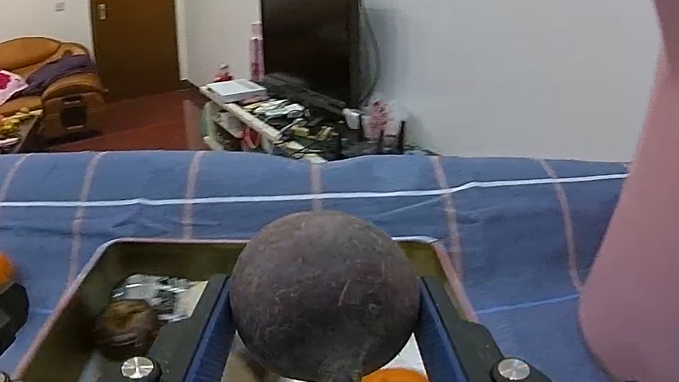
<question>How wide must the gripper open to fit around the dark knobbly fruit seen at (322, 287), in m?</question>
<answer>0.044 m.</answer>
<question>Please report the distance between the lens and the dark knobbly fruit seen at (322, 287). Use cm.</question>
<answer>9.4 cm.</answer>
